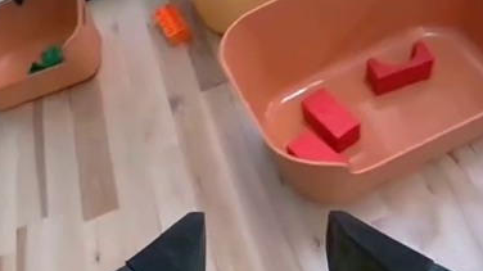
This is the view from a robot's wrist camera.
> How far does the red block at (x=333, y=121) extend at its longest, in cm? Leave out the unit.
6.8
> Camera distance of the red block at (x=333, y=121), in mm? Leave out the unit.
416
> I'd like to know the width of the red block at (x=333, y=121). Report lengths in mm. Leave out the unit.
37
